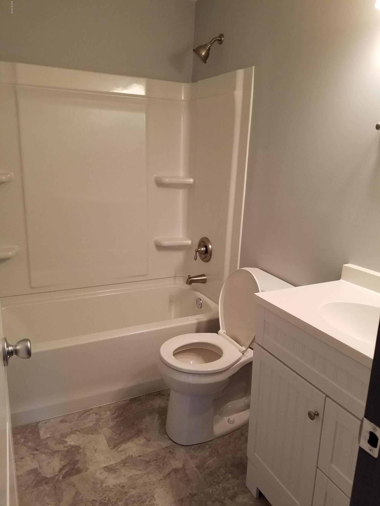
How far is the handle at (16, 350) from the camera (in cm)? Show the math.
Edges: (2, 351), (31, 351)
Real size ≈ 6.6 cm
Size in pixels = 31 - 2 = 29 px
Focal length ≈ 380 px
Depth = focal length · real size / size in pixels = 380 · 6.6 / 29 = 86.5 cm
